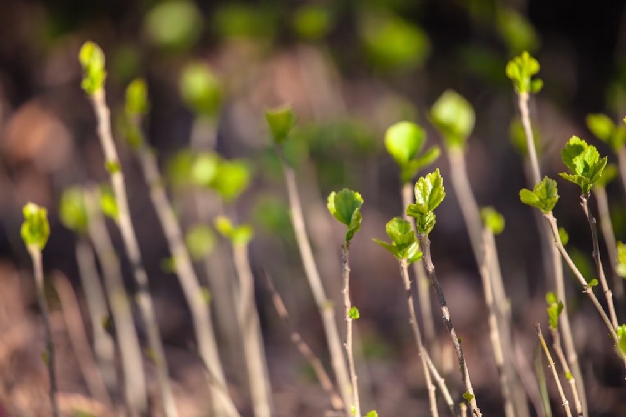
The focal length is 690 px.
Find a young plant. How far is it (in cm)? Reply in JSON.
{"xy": [409, 166], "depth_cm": 27.7}
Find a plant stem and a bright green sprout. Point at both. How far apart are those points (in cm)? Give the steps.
Plant stem: at (422, 280), depth ~ 30.7 cm
Bright green sprout: at (427, 201), depth ~ 23.3 cm
Difference across the image ~ 3.6 cm
Depth difference = 30.7 - 23.3 = 7.4 cm
Distance = sqrt(difference across the image**2 + depth difference**2) = sqrt(3.6**2 + 7.4**2) = 8.2 cm
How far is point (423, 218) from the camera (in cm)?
23.0
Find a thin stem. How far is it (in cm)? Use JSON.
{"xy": [305, 348], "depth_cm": 29.1}
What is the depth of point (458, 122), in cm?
32.2
